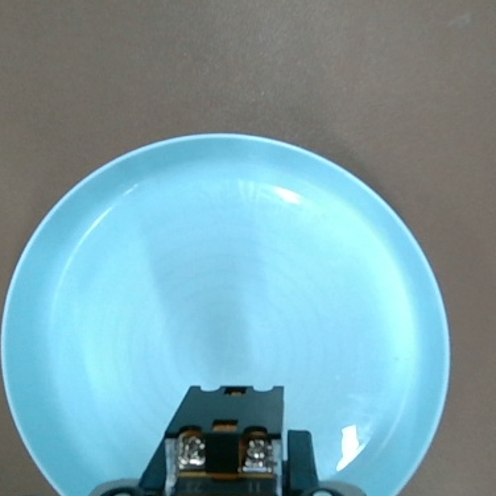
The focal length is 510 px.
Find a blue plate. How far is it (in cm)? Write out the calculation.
Location: (213, 261)
Endpoints: (4, 317), (446, 324)
Apparent span = sqrt((446 - 4)^2 + (324 - 317)^2) = 442 px
Actual span ≈ 18.3 cm
Distance from the camera = focal length * actual span / apparent span = 510 * 18.3 / 442 = 21.1 cm
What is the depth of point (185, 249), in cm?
22.0
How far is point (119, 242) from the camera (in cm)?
22.0
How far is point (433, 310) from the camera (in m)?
0.211
